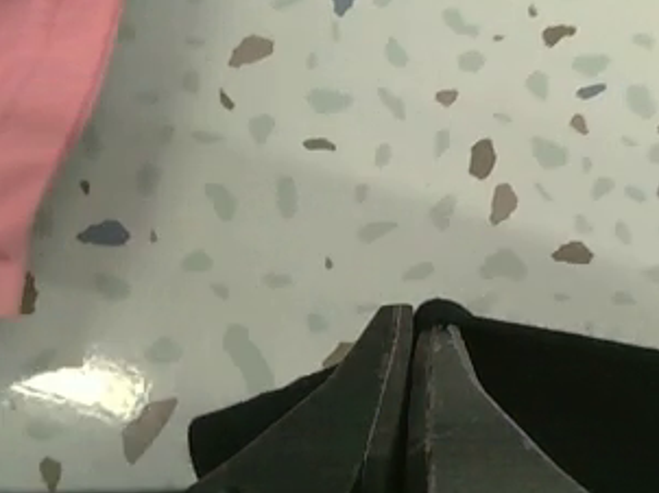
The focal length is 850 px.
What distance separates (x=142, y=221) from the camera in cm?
36.5

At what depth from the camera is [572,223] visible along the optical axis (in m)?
0.384

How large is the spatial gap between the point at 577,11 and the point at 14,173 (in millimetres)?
278

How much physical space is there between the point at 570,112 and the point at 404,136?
3.32 inches

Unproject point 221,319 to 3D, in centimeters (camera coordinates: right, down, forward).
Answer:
(-4.2, 2.9, 35.8)

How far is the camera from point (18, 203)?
27.5 cm

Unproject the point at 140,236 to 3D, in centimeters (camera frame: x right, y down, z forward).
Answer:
(-7.5, -0.5, 36.3)

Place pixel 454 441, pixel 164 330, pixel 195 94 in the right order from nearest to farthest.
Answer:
pixel 454 441, pixel 164 330, pixel 195 94

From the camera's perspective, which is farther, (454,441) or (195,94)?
(195,94)

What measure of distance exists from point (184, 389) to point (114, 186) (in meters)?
0.088

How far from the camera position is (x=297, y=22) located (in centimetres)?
39.5

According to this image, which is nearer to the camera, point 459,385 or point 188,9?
point 459,385

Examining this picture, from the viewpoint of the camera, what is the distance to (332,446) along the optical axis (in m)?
0.090

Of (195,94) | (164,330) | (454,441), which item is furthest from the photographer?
(195,94)

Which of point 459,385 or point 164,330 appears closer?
point 459,385

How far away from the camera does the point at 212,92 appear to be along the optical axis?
382mm

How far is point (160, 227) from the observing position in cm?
36.5

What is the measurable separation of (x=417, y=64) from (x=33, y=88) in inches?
7.20

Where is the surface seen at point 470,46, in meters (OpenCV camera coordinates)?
(0.068, -0.096, 0.402)

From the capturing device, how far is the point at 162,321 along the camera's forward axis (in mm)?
355

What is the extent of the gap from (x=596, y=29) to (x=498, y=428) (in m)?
0.364

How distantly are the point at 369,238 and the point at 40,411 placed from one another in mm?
144

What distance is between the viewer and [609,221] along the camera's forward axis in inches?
15.20
